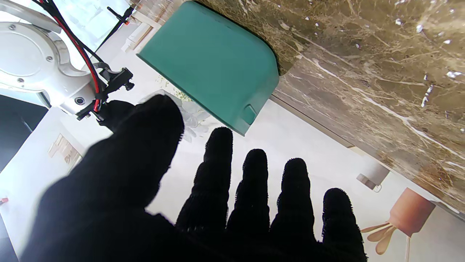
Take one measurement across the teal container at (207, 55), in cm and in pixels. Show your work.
Real size ~ 14.2 cm
Edges: (189, 96), (243, 28)
Size in the image = sqrt((243 - 189)**2 + (96 - 28)**2) = 87 px
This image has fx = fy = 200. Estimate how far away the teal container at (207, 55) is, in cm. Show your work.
Distance = focal length * real size / size in the image = 200 * 14.2 / 87 = 32.6 cm
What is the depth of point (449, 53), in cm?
14.8
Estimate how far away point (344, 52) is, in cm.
22.5
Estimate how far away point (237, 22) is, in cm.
33.0
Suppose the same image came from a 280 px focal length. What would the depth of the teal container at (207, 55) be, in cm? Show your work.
Distance = focal length * real size / size in the image = 280 * 14.2 / 87 = 45.7 cm
